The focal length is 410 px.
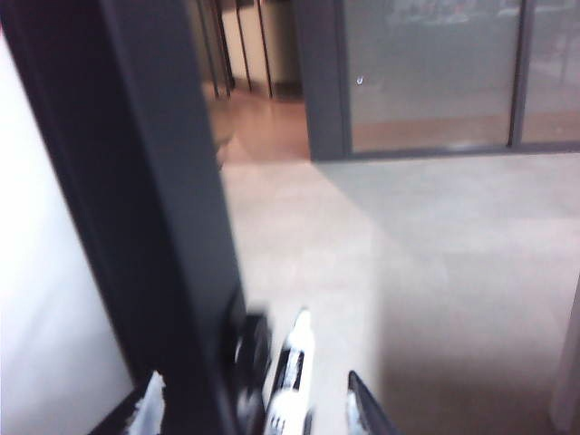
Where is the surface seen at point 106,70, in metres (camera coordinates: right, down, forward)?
(-0.037, -0.029, 0.082)

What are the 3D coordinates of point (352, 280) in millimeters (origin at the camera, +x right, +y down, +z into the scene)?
(244, 272, 1741)

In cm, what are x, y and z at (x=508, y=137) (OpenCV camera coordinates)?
(142.8, -52.8, 276.9)

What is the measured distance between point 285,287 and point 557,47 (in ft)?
7.247

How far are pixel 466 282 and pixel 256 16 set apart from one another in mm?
3051

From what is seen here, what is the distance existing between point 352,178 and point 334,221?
663 millimetres

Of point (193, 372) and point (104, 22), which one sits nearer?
point (104, 22)

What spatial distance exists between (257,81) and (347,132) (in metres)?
1.427

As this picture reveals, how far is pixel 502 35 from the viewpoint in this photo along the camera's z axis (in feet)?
8.252

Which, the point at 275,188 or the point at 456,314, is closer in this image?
the point at 456,314

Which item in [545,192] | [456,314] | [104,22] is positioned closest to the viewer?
[104,22]

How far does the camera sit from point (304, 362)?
0.610 ft

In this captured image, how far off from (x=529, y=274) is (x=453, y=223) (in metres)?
0.502

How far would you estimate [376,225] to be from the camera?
7.106 feet

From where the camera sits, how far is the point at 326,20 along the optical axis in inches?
103.46

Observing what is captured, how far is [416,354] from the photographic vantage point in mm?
1335

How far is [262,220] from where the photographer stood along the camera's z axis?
7.742 ft

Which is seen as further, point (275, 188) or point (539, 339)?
point (275, 188)

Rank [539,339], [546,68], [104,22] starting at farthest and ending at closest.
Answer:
[546,68] → [539,339] → [104,22]

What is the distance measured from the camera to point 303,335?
20.1cm

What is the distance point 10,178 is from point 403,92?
2.876 meters

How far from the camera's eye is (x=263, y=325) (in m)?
0.142

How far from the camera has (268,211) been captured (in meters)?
2.464
